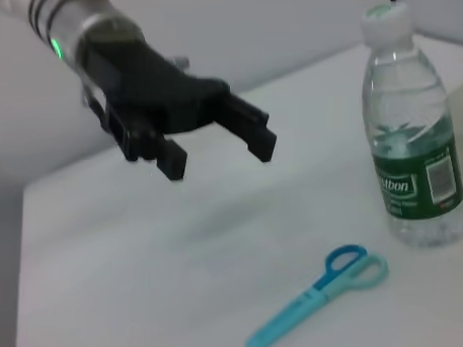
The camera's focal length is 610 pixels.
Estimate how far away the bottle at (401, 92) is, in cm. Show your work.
Physical size ≈ 17.9 cm
Edges: (384, 4), (432, 246)
Size in the image = √((432 - 384)² + (246 - 4)²) = 247 px
Depth = focal length × physical size / size in the image = 610 × 17.9 / 247 = 44.2 cm
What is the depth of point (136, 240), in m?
0.614
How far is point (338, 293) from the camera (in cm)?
44.5
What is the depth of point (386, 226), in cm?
50.4
